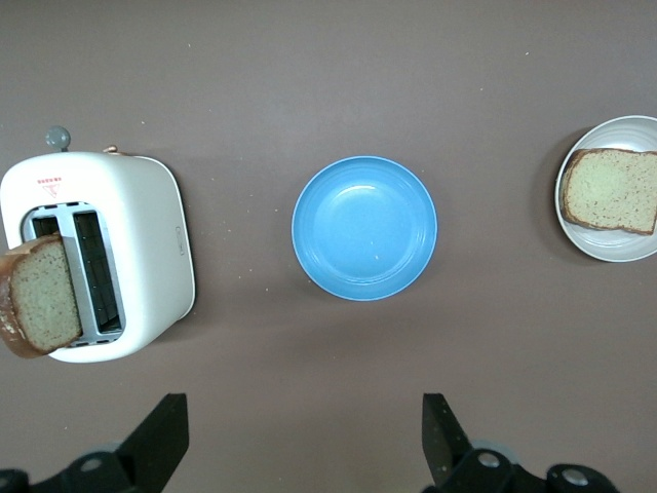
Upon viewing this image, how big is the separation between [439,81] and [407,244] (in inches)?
8.91

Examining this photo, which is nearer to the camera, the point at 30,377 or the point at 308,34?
the point at 308,34

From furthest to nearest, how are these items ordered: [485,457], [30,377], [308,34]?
[30,377] > [308,34] > [485,457]

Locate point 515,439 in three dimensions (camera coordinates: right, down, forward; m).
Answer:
(0.290, 0.296, 0.621)

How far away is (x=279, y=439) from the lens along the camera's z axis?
0.615 meters

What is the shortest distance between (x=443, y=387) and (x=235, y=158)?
457 millimetres

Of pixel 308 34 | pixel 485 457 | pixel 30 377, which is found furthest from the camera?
pixel 30 377

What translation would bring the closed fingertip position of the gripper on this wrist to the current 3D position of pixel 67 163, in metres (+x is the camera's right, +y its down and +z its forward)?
(-0.251, -0.148, 0.225)

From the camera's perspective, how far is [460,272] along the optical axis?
57.9cm

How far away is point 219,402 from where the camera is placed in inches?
23.79

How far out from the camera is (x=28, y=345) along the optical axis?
354 millimetres

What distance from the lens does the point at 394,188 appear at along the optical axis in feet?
1.798

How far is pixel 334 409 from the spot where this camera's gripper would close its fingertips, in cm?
48.0

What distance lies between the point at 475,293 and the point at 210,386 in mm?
420

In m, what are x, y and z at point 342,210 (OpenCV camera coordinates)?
(0.015, -0.057, 0.555)

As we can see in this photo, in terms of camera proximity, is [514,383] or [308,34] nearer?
[308,34]

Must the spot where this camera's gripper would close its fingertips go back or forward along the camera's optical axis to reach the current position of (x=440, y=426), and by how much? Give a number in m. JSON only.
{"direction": "back", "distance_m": 0.041}

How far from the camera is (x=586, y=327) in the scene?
0.595 m

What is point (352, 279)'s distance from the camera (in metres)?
0.568

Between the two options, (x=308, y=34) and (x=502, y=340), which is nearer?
(x=308, y=34)

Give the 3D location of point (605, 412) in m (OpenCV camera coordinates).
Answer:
(0.427, 0.253, 0.616)

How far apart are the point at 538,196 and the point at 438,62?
234mm

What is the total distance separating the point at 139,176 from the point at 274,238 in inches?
7.66

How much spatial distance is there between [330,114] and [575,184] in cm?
34.7

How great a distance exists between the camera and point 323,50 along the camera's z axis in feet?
1.733

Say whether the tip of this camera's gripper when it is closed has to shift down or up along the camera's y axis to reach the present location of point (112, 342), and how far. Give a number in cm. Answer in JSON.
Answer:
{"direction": "down", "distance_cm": 3.5}

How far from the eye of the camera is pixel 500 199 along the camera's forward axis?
0.564 m
